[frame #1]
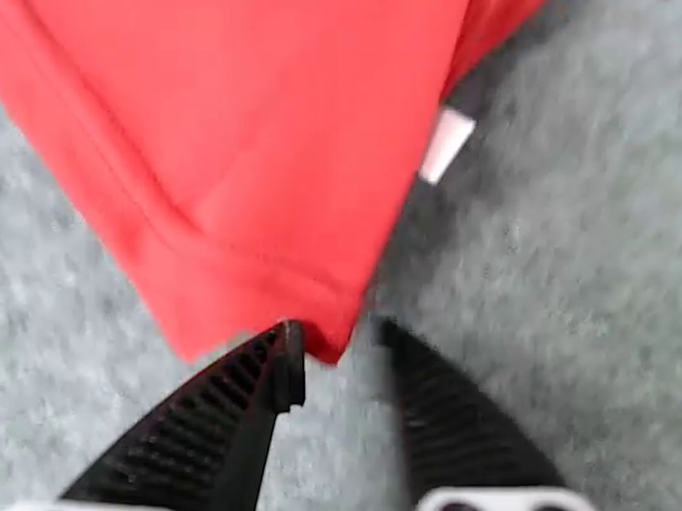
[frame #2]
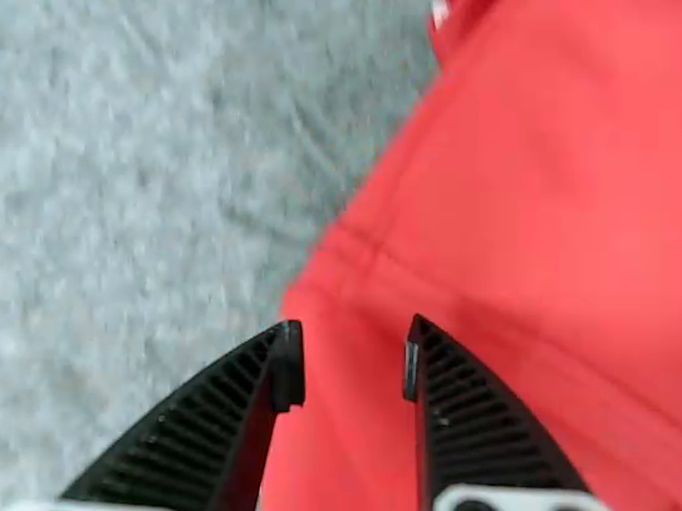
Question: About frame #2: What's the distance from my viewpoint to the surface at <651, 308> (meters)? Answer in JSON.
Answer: {"answer_m": 0.155}

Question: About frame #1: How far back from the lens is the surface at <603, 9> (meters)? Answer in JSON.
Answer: {"answer_m": 0.144}

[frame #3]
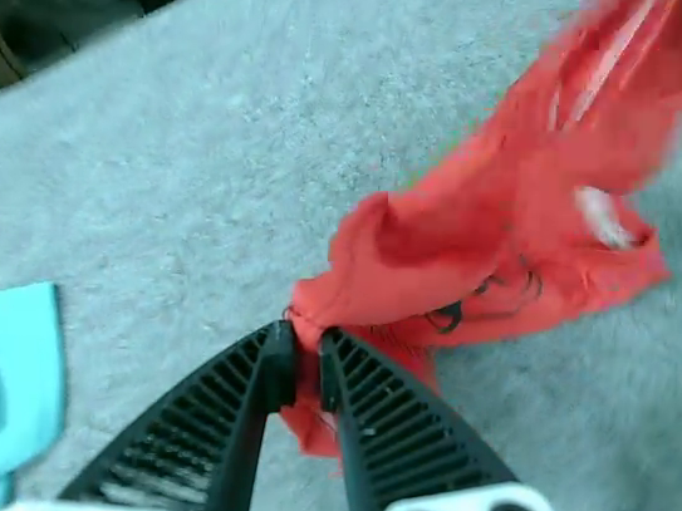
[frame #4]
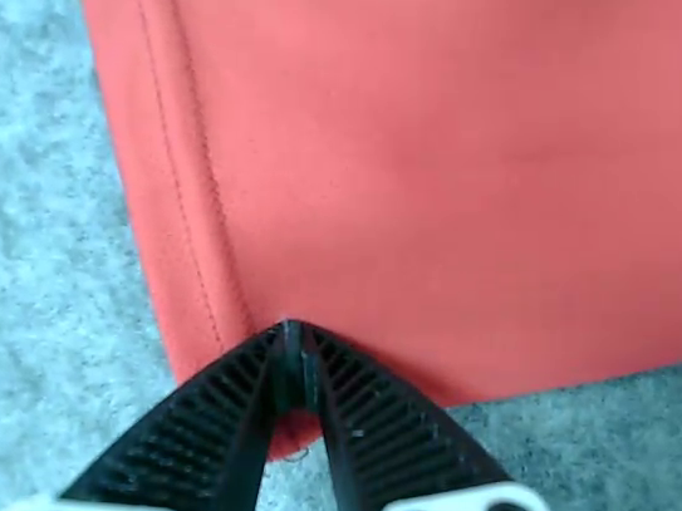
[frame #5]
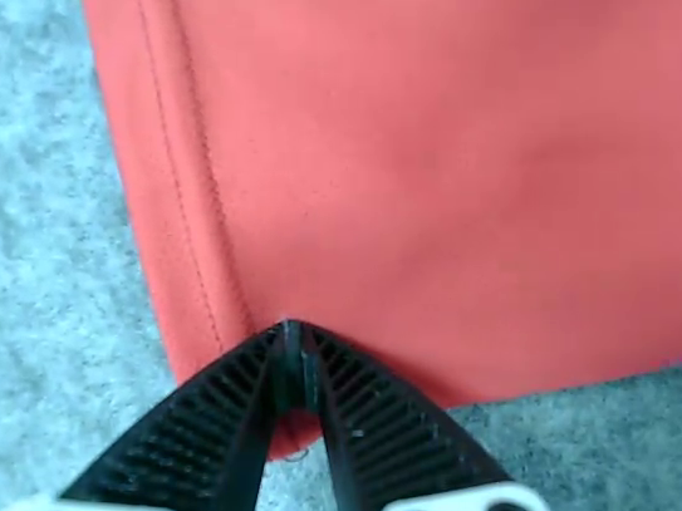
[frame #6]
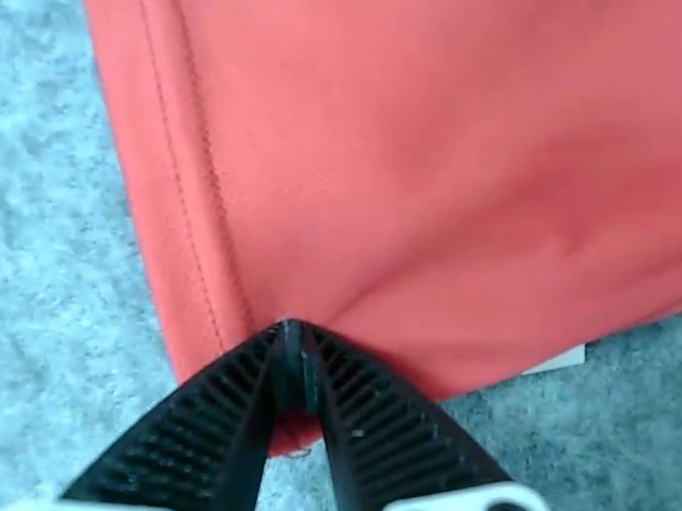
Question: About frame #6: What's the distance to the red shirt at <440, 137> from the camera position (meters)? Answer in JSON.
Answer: {"answer_m": 0.122}

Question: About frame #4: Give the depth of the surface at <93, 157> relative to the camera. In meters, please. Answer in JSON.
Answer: {"answer_m": 0.128}

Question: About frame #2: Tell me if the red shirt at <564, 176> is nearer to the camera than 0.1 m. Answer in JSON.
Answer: {"answer": false}

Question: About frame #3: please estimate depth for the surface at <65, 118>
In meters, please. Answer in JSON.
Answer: {"answer_m": 0.405}

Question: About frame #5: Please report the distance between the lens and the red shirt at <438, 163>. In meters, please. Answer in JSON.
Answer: {"answer_m": 0.123}

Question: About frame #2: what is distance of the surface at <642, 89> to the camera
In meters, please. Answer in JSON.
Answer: {"answer_m": 0.156}

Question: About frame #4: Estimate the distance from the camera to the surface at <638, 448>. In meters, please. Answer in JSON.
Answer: {"answer_m": 0.133}

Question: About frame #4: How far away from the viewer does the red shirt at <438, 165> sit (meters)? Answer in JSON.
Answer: {"answer_m": 0.124}

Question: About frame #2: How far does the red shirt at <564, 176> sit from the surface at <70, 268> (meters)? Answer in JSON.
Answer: {"answer_m": 0.142}

